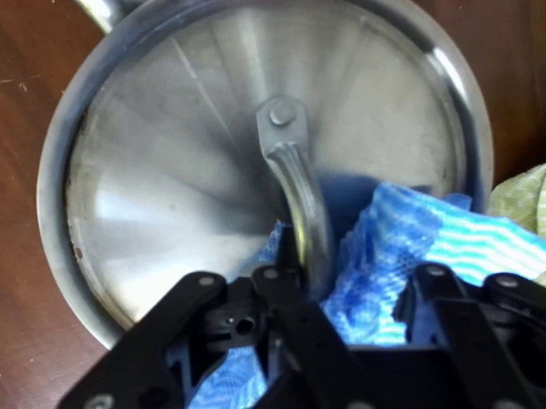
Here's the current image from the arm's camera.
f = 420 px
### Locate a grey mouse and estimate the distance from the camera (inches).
I'd need a view that shows the grey mouse, and this one doesn't.

### distance from camera to the spot at 160,118? Answer in inches. Tell me briefly.
The spot at 160,118 is at a depth of 6.1 inches.

### Does the spot at 511,311 sit beyond the 2 inches mark from the camera? (yes/no)
Yes.

### Do you have the lid in sight? (yes/no)
Yes.

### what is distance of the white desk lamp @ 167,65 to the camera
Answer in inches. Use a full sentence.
I can't find the white desk lamp in this picture.

### depth of the blue towel @ 387,244
Answer in inches. Use a full sentence.
From the viewpoint of this photo, the blue towel @ 387,244 is 6.0 inches away.

